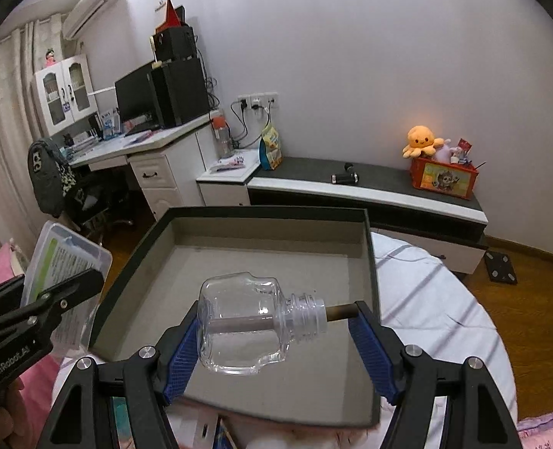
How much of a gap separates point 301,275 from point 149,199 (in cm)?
119.6

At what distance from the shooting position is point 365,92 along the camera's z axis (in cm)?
96.9

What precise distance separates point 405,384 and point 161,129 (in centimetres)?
140.3

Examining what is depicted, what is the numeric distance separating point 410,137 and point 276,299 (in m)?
1.10

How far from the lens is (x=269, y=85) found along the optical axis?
111.4 centimetres

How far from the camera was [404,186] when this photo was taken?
97.6cm

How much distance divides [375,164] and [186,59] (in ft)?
3.81

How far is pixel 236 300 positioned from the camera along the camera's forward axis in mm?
104

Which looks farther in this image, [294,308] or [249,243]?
[249,243]

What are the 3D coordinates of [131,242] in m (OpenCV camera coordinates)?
(-1.086, 0.113, 1.528)

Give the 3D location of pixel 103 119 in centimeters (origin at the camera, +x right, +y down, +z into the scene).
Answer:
(-159.5, -101.8, 159.9)

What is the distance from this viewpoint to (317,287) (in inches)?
9.80

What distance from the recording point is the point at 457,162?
33.78 inches

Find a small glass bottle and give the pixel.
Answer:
(245,323)

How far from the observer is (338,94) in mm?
1024

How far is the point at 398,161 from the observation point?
43.45 inches

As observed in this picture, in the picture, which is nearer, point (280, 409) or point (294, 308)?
point (294, 308)

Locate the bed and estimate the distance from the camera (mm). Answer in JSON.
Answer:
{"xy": [429, 300], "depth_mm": 211}

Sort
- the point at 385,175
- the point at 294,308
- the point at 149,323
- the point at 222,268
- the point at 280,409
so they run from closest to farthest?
the point at 294,308
the point at 280,409
the point at 149,323
the point at 222,268
the point at 385,175
